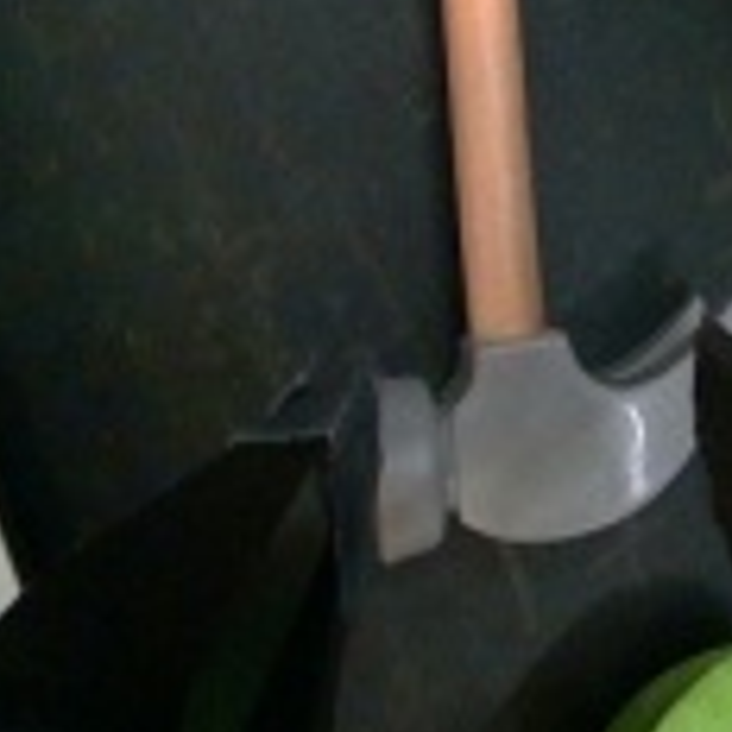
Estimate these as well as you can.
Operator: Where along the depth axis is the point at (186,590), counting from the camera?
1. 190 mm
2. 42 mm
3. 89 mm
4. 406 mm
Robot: 3. 89 mm
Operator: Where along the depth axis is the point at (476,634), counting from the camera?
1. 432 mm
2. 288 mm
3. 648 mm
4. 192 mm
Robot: 4. 192 mm
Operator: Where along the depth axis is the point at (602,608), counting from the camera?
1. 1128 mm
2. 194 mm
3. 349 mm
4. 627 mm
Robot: 2. 194 mm
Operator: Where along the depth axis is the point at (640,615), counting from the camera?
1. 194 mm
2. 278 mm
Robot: 1. 194 mm
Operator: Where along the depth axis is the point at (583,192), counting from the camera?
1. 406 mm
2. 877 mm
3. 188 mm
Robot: 3. 188 mm
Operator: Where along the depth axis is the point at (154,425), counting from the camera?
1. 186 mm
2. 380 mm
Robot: 1. 186 mm
